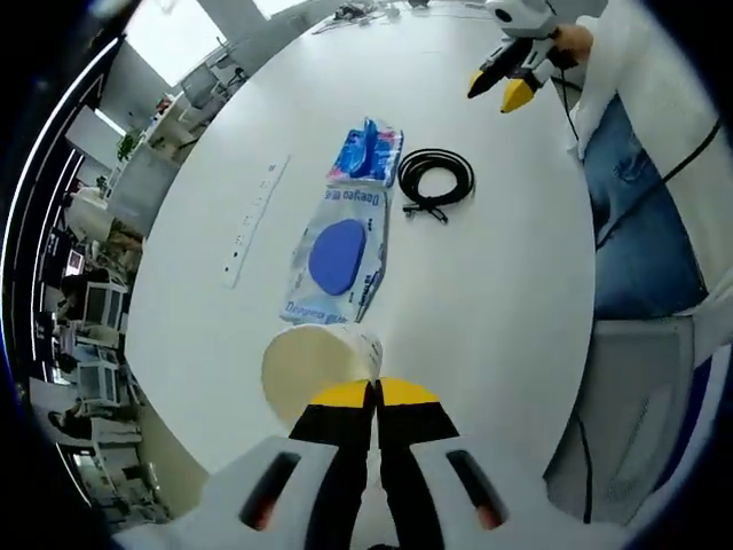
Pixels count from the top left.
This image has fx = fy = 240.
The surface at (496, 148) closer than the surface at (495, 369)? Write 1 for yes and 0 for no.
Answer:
0
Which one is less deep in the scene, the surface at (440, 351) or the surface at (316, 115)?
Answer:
the surface at (440, 351)
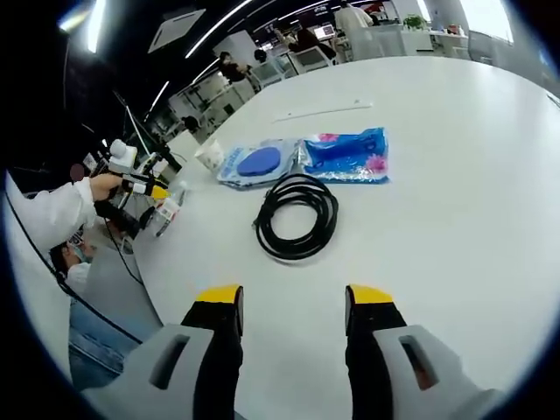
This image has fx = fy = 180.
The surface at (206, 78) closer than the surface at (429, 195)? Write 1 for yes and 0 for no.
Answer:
0
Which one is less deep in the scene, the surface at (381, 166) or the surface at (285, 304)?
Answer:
the surface at (285, 304)
